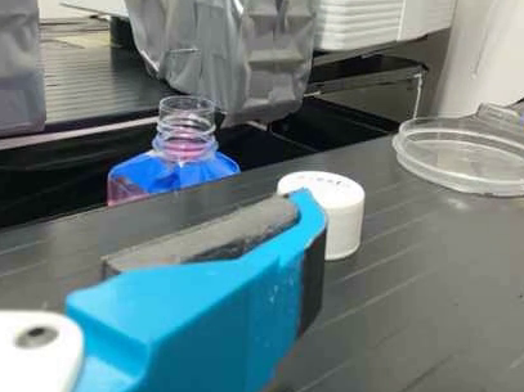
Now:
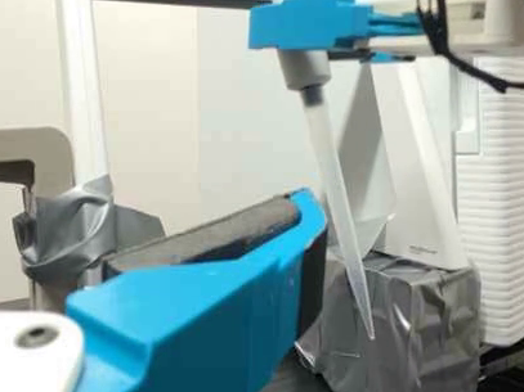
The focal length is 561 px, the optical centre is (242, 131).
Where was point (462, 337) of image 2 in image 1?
[298, 36]
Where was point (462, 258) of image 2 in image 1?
out of view
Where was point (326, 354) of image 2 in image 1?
[168, 54]
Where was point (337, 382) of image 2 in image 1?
[176, 78]
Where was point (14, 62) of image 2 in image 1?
out of view
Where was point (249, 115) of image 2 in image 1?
out of view
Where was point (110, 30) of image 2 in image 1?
out of view
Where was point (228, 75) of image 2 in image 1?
out of view
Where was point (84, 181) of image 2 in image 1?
out of view
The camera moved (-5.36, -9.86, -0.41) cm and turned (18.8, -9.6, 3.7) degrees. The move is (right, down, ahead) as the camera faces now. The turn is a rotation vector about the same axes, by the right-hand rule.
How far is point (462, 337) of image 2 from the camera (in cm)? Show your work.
In image 1: (298, 36)
Lens distortion: small
With the camera's turn undone = (298, 36) rotated by (-18.8, 9.6, -3.7) degrees = (396, 215)
Shift in y = 215 - 337 = -122 px
Pixels from centre = 215 - 131 = 84 px
Depth = (focal length * move down - pixels from centre * move ahead) / shift = (561 * (-9.86) - 84 * (-0.41)) / (-122) = (-5531.46 - (-34.44)) / (-122) = -5497.02 / (-122) = 45.1 cm
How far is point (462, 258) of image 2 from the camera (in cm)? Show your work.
In image 1: out of view, so can't triangulate
Depth by eye ≈ 43.9 cm
